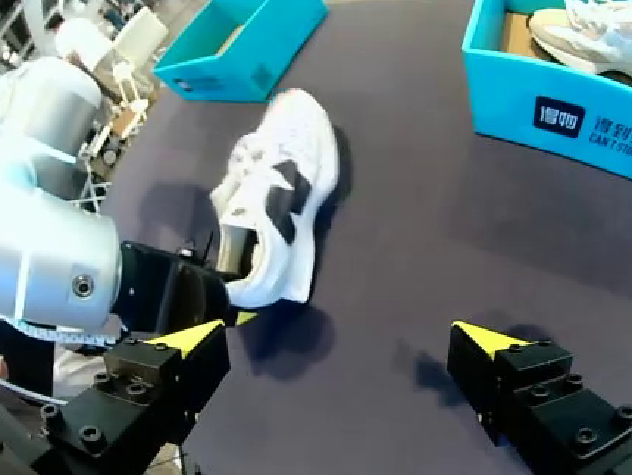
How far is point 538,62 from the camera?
0.619ft

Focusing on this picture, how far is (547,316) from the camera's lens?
25.0cm

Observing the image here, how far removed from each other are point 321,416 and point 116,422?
1.128 ft

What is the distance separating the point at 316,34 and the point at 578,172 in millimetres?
579

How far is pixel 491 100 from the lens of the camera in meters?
0.273

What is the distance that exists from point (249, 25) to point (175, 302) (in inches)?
19.58

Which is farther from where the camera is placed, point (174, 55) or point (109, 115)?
point (109, 115)

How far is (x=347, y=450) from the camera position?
0.308 metres

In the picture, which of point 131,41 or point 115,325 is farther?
point 131,41

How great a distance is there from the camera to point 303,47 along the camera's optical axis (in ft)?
1.897

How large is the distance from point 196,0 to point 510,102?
5.621 m

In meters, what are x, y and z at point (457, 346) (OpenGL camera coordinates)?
(0.052, -0.042, -0.103)

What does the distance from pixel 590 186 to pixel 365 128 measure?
32.5 centimetres

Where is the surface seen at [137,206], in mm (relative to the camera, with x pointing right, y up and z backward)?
(-470, 72, -713)

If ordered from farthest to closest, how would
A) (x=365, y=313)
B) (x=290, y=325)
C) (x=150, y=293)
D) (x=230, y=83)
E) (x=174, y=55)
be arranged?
(x=174, y=55), (x=230, y=83), (x=290, y=325), (x=365, y=313), (x=150, y=293)

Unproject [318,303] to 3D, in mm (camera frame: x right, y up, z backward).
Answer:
(2, -84, -386)

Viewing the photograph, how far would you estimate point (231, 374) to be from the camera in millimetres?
418

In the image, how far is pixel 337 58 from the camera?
51.7cm

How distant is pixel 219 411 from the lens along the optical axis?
0.409 metres

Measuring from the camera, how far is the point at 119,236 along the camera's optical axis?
2.376 ft

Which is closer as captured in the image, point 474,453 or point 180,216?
point 474,453

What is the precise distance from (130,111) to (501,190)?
247.2 centimetres

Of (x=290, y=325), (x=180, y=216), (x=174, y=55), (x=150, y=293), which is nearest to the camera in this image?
(x=150, y=293)
